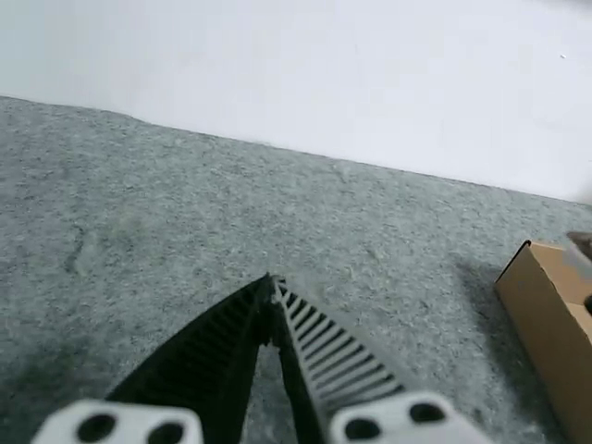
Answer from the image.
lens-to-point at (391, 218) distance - 385 mm
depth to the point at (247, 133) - 439 mm
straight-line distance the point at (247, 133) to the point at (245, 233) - 159 mm
